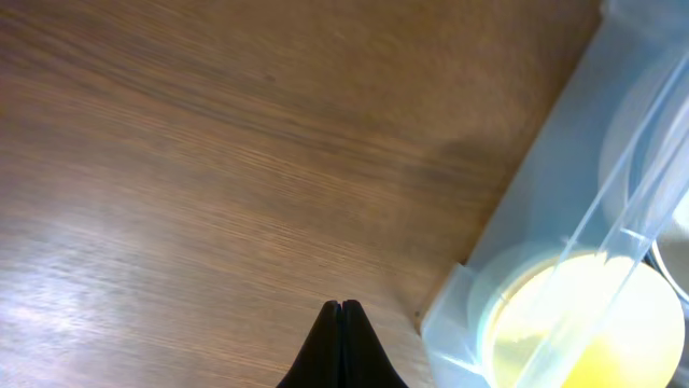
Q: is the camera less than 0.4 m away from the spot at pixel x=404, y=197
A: Yes
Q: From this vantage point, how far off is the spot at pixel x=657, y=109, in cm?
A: Roughly 25.7 cm
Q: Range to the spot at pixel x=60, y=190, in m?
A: Roughly 0.246 m
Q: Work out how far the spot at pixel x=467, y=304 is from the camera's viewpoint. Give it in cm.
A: Roughly 27.8 cm
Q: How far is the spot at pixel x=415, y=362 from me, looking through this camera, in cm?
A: Roughly 28.5 cm
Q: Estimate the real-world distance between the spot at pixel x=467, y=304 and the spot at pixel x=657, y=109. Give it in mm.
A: Roughly 203 mm
